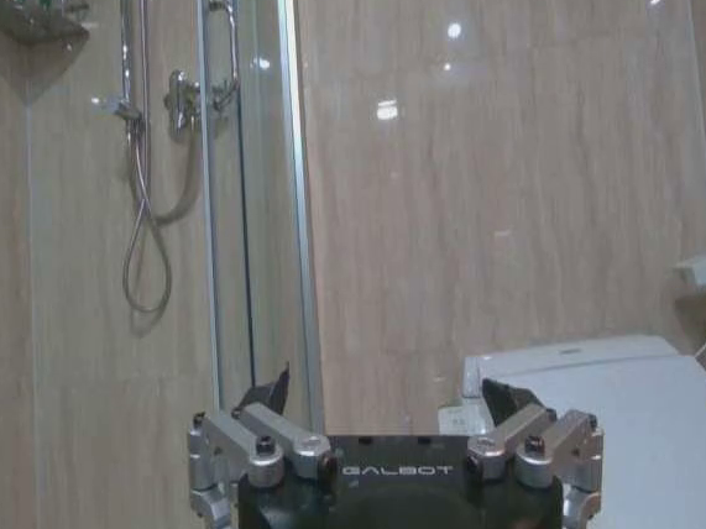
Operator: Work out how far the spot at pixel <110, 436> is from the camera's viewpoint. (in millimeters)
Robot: 1144 mm
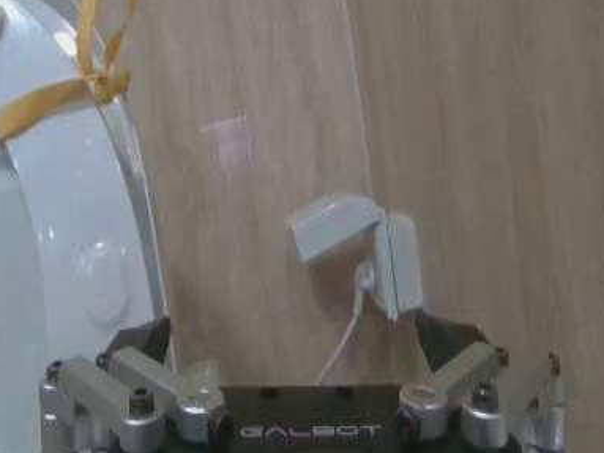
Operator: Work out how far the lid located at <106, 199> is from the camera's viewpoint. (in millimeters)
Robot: 372 mm
